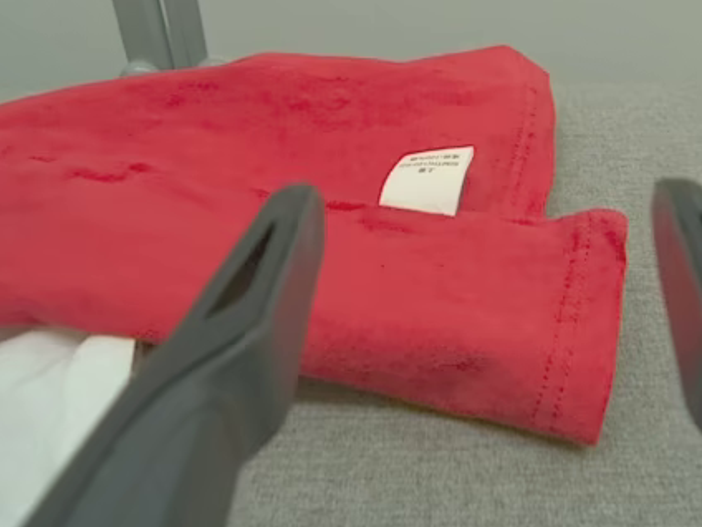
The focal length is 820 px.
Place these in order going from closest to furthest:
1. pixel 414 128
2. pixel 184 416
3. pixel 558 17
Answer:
1. pixel 184 416
2. pixel 414 128
3. pixel 558 17

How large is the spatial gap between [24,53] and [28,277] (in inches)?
23.36

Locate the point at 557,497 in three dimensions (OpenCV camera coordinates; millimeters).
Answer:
(53, 59, 213)

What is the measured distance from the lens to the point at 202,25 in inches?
28.90

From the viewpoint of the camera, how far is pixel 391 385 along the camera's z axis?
22.8 cm

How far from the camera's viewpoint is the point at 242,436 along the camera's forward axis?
0.285ft

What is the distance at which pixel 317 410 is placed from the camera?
9.46 inches

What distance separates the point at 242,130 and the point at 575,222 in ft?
0.469

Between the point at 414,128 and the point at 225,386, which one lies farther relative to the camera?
the point at 414,128

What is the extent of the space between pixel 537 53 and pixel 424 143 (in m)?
0.457

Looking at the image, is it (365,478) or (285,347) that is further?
(365,478)

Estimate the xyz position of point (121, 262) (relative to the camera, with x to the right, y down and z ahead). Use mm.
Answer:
(-66, -1, 248)

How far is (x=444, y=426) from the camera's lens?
23.2 cm

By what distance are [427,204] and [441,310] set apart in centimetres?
5.1

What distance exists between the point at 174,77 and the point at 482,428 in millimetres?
205

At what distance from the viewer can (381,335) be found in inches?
8.85

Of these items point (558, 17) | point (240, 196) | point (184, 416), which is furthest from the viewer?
point (558, 17)

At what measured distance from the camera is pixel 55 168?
29.2cm

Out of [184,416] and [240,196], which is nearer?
[184,416]

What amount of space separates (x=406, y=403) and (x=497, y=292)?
0.133ft

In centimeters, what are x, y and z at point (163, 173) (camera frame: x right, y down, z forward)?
(-6.6, -3.2, 29.6)

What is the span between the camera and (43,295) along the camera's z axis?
0.791ft

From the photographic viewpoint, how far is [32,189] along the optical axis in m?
0.278
